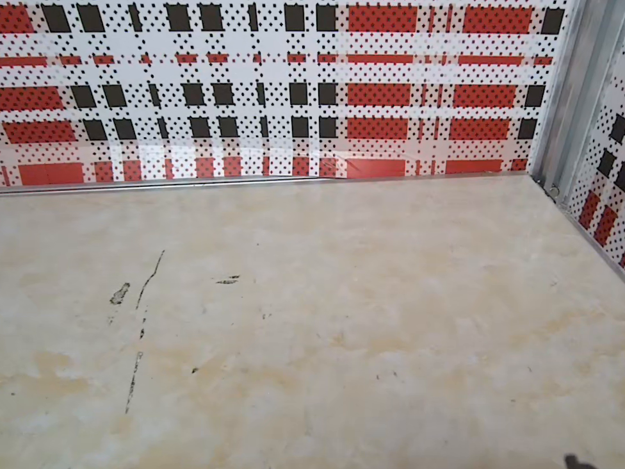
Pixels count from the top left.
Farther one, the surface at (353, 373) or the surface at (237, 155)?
The surface at (237, 155).

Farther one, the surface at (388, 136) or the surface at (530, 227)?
The surface at (388, 136).

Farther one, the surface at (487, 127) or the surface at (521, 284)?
The surface at (487, 127).

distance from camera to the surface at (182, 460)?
8.7 inches.

